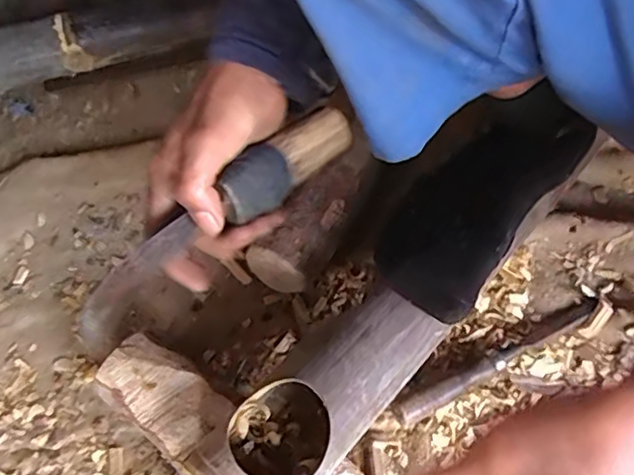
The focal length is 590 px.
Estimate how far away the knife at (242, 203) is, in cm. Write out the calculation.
Opposite edges: (78, 339), (342, 111)
True size parallel to the image plane ≈ 24.0 cm
Size in the image = √((342 − 78)² + (339 − 111)²) = 349 px
Depth = focal length × true size ÷ size in the image = 590 × 24.0 ÷ 349 = 40.6 cm
